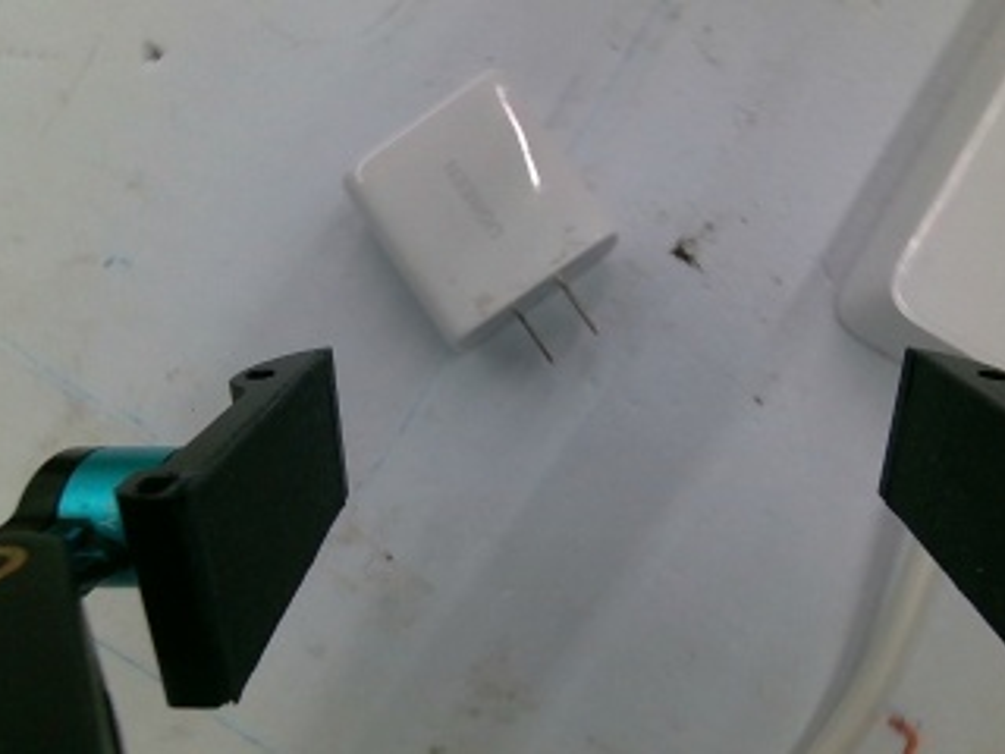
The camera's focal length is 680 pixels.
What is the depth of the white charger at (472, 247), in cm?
15.6
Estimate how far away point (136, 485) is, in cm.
6.8
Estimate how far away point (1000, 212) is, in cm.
14.8
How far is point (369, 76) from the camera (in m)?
0.18
